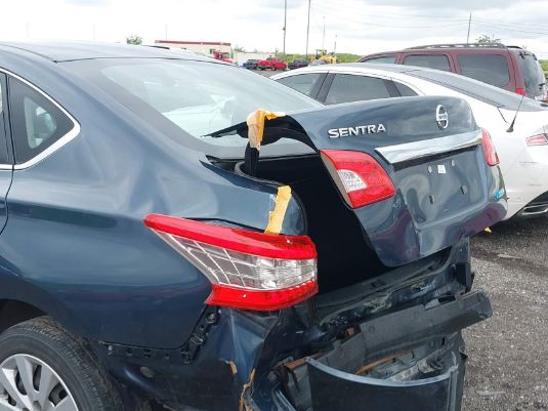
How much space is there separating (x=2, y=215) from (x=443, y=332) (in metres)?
1.76

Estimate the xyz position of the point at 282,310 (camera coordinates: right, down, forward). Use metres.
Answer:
(0.03, 0.34, 2.23)

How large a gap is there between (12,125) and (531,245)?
507 centimetres

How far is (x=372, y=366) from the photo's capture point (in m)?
2.65

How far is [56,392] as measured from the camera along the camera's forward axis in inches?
97.9

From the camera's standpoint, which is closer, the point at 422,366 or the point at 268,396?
the point at 268,396

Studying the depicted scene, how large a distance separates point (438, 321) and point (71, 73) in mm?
1742

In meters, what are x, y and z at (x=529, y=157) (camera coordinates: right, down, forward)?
(2.26, -0.42, 6.05)

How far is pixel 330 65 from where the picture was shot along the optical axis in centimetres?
798

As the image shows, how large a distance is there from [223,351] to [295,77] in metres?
6.25

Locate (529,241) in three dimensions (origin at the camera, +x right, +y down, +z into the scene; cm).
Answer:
(245, 34, 653)

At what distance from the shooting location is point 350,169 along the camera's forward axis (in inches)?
90.0

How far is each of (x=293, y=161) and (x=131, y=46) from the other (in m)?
1.33

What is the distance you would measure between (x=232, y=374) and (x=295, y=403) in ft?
0.99

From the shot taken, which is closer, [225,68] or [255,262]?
[255,262]

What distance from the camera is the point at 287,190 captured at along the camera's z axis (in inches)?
88.6

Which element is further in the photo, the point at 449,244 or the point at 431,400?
the point at 449,244

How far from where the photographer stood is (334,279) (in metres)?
2.79

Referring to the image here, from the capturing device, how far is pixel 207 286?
213cm

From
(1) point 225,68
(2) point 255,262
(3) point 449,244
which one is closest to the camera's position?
(2) point 255,262

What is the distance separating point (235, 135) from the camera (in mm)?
2611

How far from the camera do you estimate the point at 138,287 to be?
2.21m

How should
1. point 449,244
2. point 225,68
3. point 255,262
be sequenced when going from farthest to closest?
point 225,68, point 449,244, point 255,262
